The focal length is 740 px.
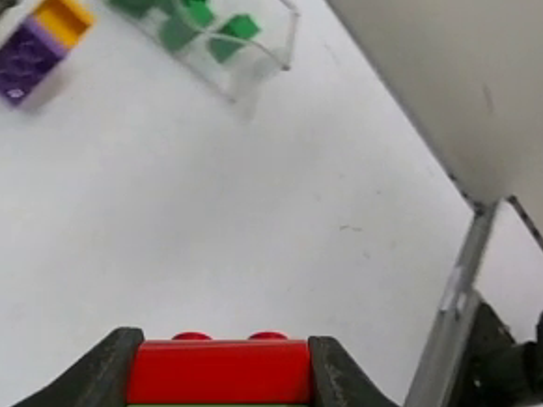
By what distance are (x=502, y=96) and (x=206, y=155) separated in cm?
46.7

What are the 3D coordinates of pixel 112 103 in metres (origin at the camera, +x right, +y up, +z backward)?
(-0.115, 0.072, -0.537)

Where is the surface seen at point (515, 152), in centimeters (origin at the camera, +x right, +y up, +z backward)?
(30.5, 6.3, -93.3)

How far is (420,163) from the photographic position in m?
0.844

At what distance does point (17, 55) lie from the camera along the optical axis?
0.445m

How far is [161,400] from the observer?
0.122 metres

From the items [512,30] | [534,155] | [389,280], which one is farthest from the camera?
[534,155]

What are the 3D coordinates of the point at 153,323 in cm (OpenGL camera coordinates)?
(-7.8, -8.0, -48.1)

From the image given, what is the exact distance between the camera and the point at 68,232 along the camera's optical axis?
18.22 inches

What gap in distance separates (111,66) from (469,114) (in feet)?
1.733

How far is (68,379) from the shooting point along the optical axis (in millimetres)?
112

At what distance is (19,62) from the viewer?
452 mm

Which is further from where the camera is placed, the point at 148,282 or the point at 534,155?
the point at 534,155

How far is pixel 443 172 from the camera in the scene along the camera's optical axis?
877 millimetres

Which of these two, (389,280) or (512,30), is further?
(512,30)

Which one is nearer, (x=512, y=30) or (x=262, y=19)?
(x=262, y=19)

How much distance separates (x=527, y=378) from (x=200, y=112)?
1.281ft

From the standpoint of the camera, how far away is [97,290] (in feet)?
1.510

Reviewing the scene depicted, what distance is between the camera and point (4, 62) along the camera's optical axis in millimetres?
453

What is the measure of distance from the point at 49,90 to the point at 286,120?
0.248 m

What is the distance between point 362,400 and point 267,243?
49.4 cm

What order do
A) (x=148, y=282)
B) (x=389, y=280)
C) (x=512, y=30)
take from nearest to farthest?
(x=148, y=282) → (x=389, y=280) → (x=512, y=30)

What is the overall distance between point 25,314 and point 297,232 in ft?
0.897
